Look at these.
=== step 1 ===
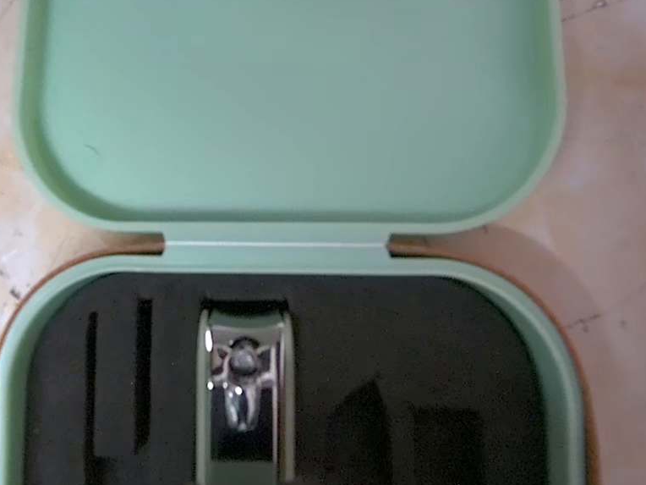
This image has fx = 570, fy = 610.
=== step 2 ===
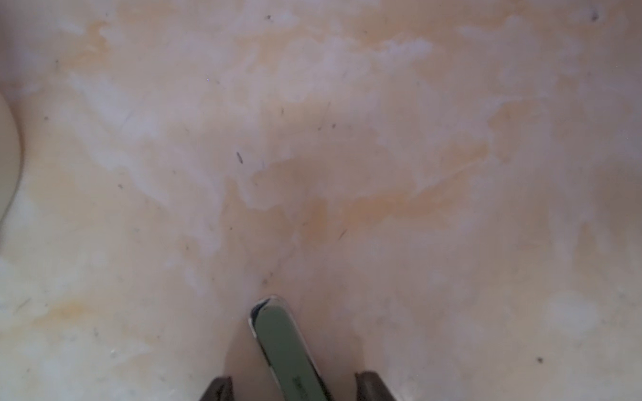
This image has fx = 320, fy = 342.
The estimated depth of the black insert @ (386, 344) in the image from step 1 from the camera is 0.118 m.
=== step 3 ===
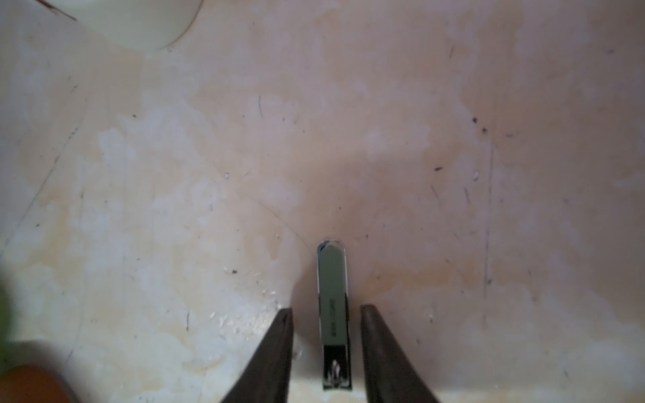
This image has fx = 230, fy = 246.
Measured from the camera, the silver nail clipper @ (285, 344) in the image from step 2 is 0.095 m away.
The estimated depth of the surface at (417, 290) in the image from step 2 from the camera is 0.104 m.
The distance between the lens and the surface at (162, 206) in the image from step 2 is 0.095 m.
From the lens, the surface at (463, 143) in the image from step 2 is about 0.108 m away.
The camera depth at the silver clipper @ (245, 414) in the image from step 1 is 0.112 m.
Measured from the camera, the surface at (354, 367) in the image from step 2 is 0.101 m away.
